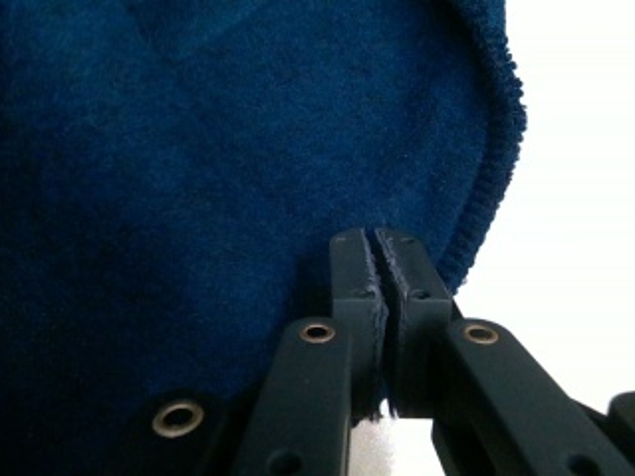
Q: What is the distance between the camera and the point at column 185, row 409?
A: Close to 6.0 cm.
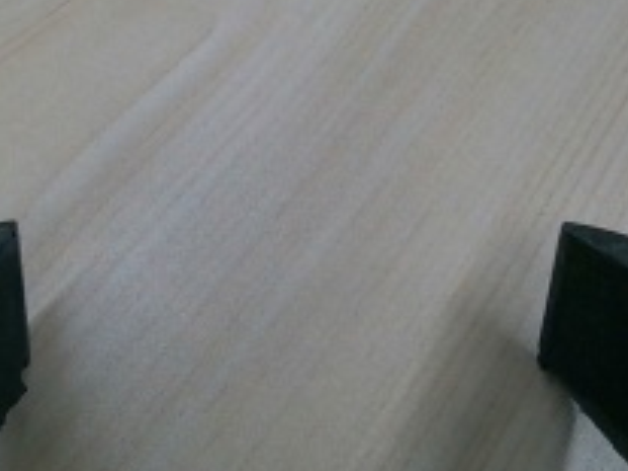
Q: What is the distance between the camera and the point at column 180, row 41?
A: Close to 13.1 cm.
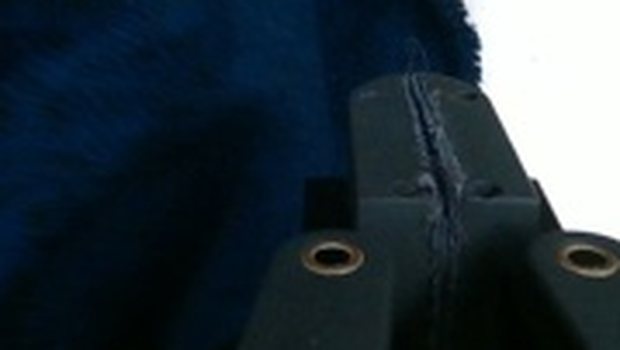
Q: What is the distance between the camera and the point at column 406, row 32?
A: Close to 18.4 cm.
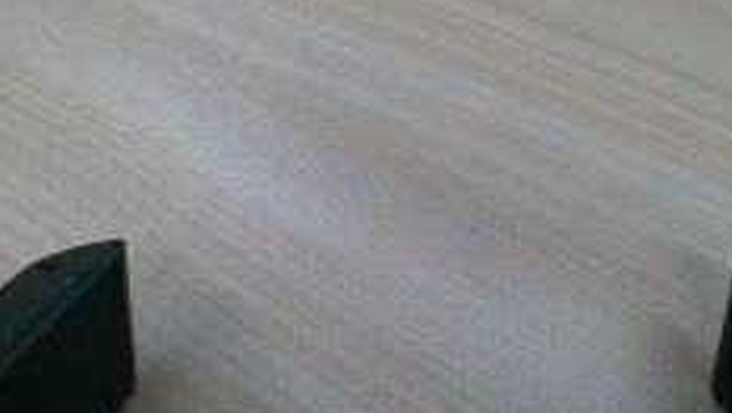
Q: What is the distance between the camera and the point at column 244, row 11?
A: Close to 13.7 cm.
